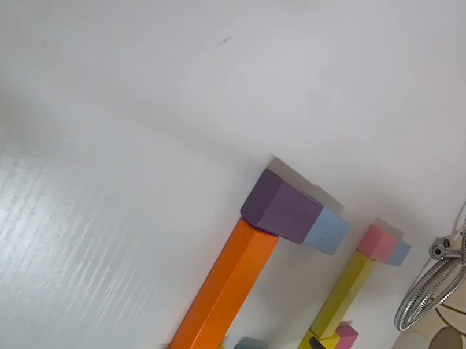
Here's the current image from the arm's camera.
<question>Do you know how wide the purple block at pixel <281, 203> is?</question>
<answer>2.8 cm, roughly.</answer>
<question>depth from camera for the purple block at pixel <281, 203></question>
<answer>Roughly 22.3 cm.</answer>
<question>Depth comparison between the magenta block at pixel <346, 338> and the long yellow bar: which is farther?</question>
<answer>The magenta block lies farther out.</answer>
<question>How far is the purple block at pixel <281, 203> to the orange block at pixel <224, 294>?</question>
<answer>Straight line: 6.0 cm.</answer>
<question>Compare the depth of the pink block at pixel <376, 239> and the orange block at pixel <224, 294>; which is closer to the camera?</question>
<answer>The orange block is nearer.</answer>
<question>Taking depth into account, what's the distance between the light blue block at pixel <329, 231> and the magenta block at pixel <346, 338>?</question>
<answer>The distance is about 21.5 cm.</answer>
